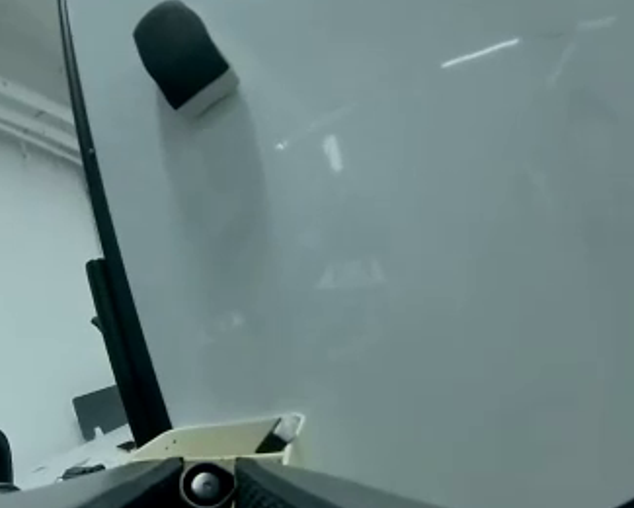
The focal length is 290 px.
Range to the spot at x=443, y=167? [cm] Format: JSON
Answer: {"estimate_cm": 18.6}
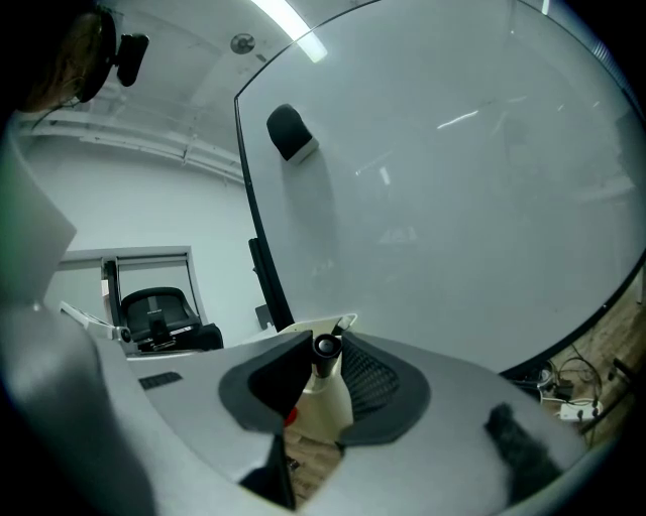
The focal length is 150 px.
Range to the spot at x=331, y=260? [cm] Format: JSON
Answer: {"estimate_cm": 19.6}
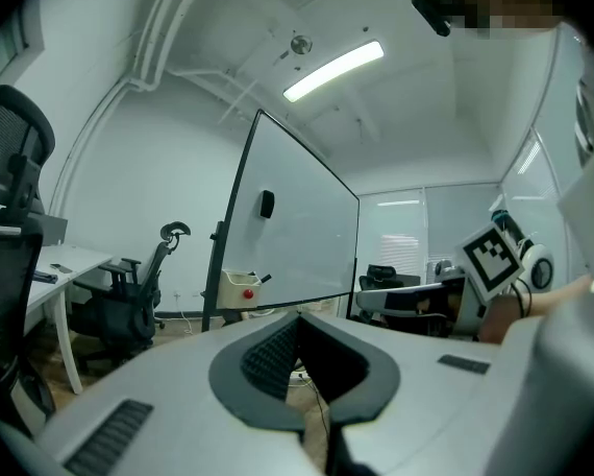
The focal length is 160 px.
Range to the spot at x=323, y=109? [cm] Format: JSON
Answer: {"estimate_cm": 228.0}
